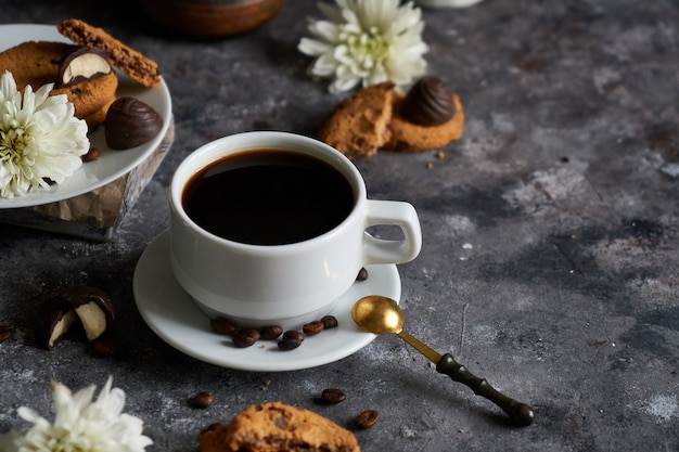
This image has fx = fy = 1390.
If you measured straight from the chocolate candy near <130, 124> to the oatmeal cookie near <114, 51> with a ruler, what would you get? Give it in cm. about 6.1 cm
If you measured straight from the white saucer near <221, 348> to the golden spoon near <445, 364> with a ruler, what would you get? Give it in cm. about 11.6 cm
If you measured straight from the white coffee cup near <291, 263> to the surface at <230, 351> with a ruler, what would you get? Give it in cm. about 5.6 cm
